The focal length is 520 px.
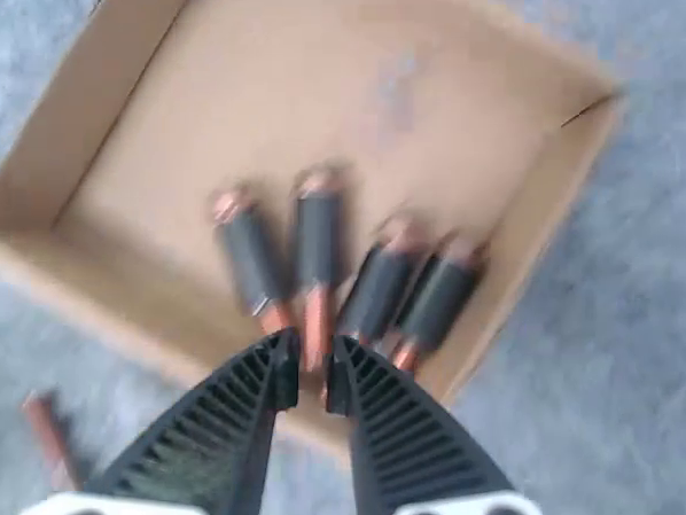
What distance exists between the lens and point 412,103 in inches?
8.20

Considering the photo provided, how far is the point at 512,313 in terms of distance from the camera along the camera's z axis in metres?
0.20

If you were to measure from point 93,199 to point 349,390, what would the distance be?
0.501 ft

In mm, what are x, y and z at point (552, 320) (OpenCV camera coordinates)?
(81, 24, 199)

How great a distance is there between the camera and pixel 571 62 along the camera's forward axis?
0.611ft

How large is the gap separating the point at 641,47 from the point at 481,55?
6.7 centimetres

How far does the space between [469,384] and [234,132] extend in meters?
0.14

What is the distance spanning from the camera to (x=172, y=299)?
0.679 feet

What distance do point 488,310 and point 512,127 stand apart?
77 millimetres

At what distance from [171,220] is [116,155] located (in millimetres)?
36

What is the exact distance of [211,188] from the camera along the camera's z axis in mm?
211

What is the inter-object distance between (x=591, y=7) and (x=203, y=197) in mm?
176

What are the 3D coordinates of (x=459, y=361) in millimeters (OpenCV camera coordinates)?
(41, 37, 181)

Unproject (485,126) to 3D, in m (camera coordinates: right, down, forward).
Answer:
(0.058, -0.053, 0.208)

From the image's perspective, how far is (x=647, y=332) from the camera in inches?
7.82

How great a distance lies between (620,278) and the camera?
20.1 cm

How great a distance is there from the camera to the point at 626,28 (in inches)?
8.25

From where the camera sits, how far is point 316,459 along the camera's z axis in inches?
7.86
